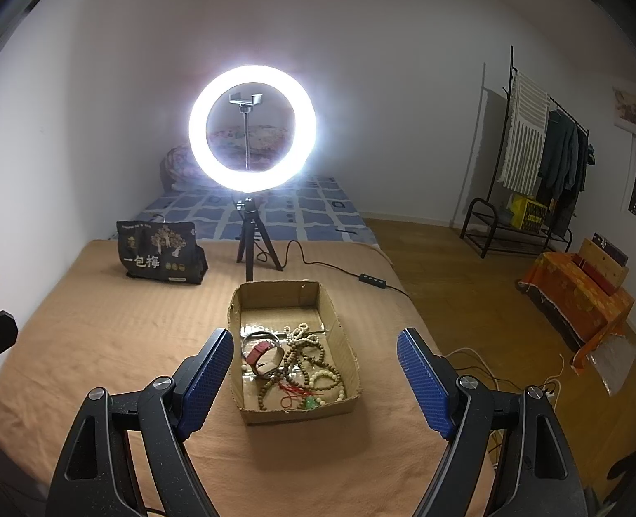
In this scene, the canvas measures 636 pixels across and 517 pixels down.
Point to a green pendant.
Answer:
(312, 402)

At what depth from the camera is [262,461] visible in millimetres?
245

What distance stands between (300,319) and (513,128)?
6.307ft

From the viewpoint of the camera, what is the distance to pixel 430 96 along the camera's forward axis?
1.462 metres

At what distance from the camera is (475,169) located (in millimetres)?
1791

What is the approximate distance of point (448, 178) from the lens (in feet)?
5.982

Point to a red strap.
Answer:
[265,358]

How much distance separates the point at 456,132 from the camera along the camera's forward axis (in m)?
1.616

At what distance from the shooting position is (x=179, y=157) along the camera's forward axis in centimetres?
106.8

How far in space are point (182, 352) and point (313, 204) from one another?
2.959 ft

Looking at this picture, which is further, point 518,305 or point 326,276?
point 518,305

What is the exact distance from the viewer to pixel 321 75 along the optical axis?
4.447 feet

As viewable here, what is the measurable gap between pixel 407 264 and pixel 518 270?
39.28 inches

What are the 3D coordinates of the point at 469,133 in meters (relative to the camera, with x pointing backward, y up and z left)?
(-1.621, 1.028, -1.241)

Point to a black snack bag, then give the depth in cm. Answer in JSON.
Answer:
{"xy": [162, 257], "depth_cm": 51.4}

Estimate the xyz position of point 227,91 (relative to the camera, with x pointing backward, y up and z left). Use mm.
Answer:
(-389, 322, 173)

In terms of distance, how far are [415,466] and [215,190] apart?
1.323 metres

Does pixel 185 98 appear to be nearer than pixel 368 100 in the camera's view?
Yes

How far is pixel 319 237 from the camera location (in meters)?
0.844

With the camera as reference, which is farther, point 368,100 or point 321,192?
point 368,100

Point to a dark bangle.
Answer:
[259, 338]

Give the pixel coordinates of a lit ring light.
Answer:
(253, 129)

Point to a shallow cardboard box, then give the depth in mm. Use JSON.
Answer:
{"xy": [337, 336], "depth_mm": 404}
